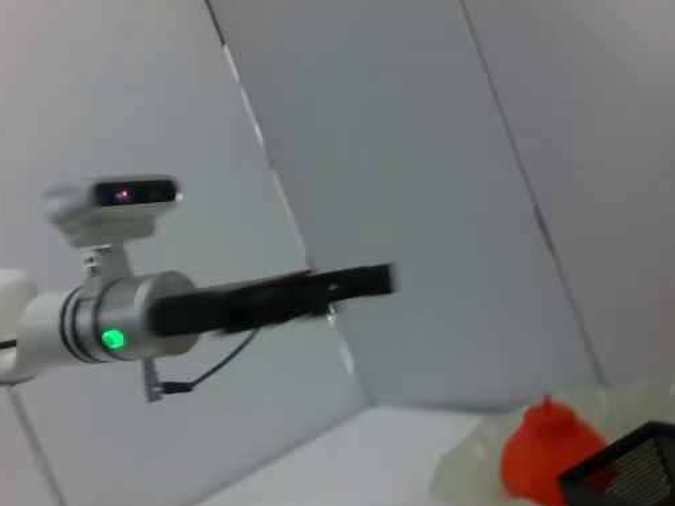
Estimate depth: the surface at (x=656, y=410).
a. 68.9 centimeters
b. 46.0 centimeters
a
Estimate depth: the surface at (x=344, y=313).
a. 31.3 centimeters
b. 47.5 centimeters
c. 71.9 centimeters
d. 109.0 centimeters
d
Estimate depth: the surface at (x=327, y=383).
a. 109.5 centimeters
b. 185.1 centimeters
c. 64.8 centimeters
a
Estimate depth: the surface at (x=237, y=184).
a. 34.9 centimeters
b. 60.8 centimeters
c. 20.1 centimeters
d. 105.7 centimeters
d
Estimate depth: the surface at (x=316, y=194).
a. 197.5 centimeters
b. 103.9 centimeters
b
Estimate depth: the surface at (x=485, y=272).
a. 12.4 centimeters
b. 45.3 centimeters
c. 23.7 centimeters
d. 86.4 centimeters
d
